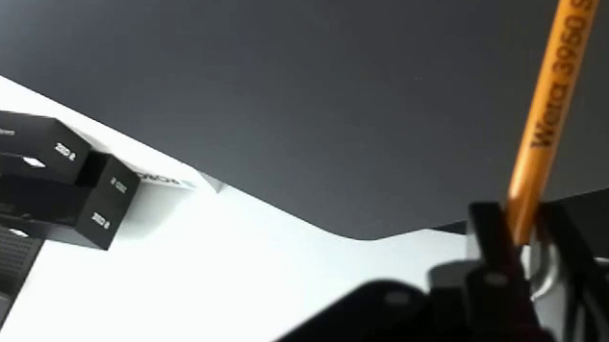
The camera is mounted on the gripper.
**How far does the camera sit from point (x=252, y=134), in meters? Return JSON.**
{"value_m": 0.709}

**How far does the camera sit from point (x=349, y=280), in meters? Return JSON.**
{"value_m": 1.192}

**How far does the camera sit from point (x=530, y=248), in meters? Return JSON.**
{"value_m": 0.163}

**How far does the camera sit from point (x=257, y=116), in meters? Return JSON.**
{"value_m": 0.669}

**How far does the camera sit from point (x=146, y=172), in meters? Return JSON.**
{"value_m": 1.389}

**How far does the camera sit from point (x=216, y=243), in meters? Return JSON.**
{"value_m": 1.311}

